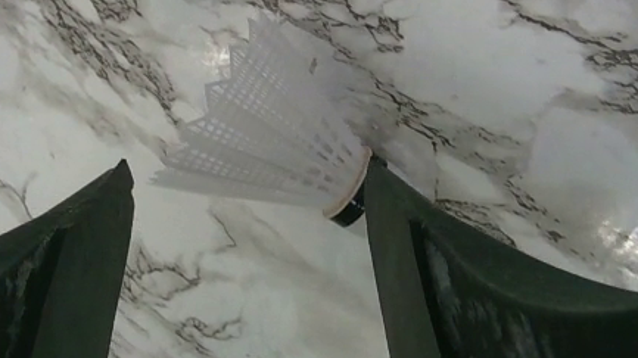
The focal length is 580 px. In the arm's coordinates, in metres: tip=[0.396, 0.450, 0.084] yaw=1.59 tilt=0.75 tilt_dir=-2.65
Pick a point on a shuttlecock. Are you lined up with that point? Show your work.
Shuttlecock: at (268, 109)
Going straight down, the gripper lands at: (294, 146)
Error right in the image ≈ -0.008 m
Error up in the image ≈ 0.011 m
Image right, in the arm's axes = (cos(yaw), sin(yaw)) = (cos(1.59), sin(1.59)) = (-0.019, 1.000)
Image up, in the arm's axes = (-sin(yaw), cos(yaw)) = (-1.000, -0.019)
Move = error right × image right + error up × image up = -0.008 × (-0.019, 1.000) + 0.011 × (-1.000, -0.019) = (-0.011, -0.008) m
Target = tip + move = (0.396, 0.450) + (-0.011, -0.008) = (0.385, 0.442) m
Distance to move = √((-0.011)² + (-0.008)²) = 0.014 m
Lined up (within 0.02 m)? 0.014 < 0.02, so yes
